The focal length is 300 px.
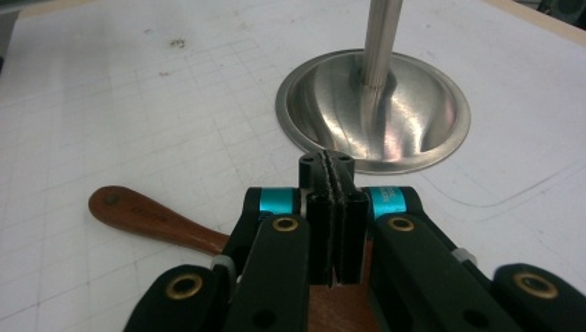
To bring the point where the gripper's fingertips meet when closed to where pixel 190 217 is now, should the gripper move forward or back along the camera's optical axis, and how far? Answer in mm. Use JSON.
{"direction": "forward", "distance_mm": 67}

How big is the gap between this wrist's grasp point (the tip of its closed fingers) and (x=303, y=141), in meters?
0.102

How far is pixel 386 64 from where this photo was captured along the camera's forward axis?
207 mm

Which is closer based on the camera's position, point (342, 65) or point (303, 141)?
point (303, 141)

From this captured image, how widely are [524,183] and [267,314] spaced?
20.1 centimetres

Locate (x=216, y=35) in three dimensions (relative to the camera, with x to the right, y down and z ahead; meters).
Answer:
(-0.083, -0.140, 0.323)

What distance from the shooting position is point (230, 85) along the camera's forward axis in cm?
26.3

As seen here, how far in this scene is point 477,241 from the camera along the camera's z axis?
0.162 m

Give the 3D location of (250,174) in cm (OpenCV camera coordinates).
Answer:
(-2.8, 0.6, 19.8)

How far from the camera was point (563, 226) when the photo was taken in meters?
0.165

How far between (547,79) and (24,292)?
38.8 cm

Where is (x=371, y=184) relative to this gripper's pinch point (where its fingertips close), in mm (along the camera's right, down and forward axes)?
(40, 6, 76)

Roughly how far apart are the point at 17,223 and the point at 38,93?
147 millimetres

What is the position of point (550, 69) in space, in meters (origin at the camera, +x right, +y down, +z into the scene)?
(0.221, -0.082, 0.255)

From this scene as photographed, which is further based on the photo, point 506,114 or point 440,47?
point 440,47

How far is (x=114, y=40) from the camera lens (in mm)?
327

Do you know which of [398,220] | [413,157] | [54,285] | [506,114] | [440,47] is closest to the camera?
[398,220]

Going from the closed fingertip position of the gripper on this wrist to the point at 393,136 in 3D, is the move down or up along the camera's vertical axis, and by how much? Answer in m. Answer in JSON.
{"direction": "up", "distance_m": 0.027}

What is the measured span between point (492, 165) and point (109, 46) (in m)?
0.372

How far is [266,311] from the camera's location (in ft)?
0.153

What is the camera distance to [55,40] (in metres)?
0.334

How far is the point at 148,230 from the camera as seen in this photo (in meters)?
0.162

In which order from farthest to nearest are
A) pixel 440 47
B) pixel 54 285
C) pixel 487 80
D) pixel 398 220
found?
pixel 440 47, pixel 487 80, pixel 54 285, pixel 398 220

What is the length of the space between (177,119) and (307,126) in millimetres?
103

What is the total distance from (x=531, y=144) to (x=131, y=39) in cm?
38.1

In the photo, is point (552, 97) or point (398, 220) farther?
point (552, 97)

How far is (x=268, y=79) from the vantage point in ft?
0.871
